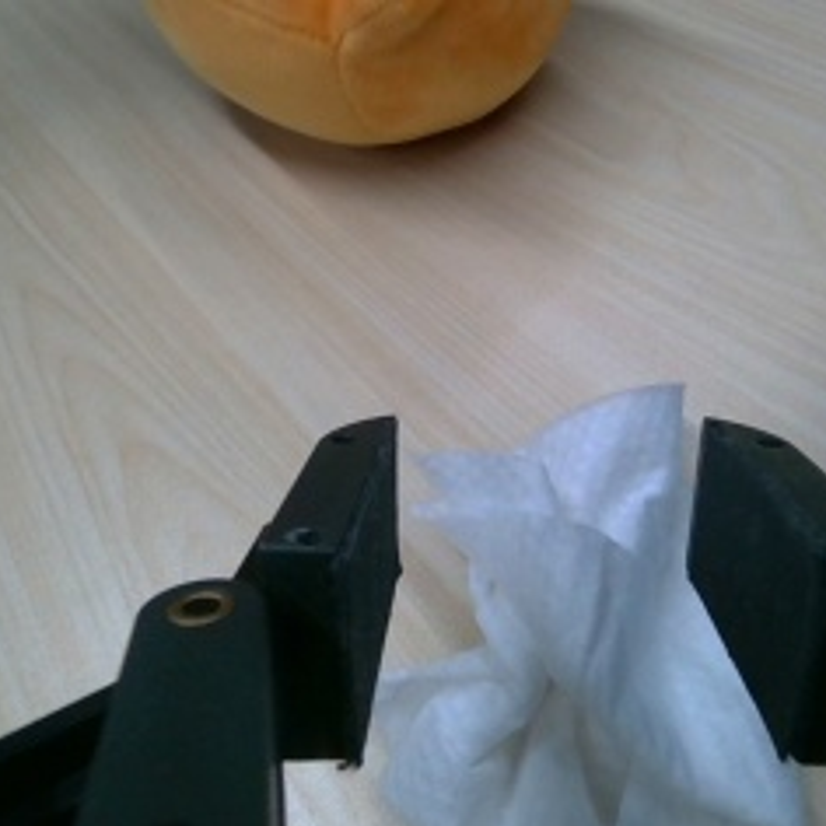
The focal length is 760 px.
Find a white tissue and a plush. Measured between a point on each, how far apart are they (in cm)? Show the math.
White tissue: at (572, 733), depth ≈ 13.0 cm
Plush: at (362, 71), depth ≈ 19.7 cm
Offset across the image ≈ 15.1 cm
Depth offset = 19.7 - 13.0 = 6.7 cm
Straight-line distance = √(offset across the image² + depth offset²) = √(15.1² + 6.7²) = 16.5 cm
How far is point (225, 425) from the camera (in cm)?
19.4
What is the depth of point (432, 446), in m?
0.179
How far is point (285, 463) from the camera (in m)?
0.184
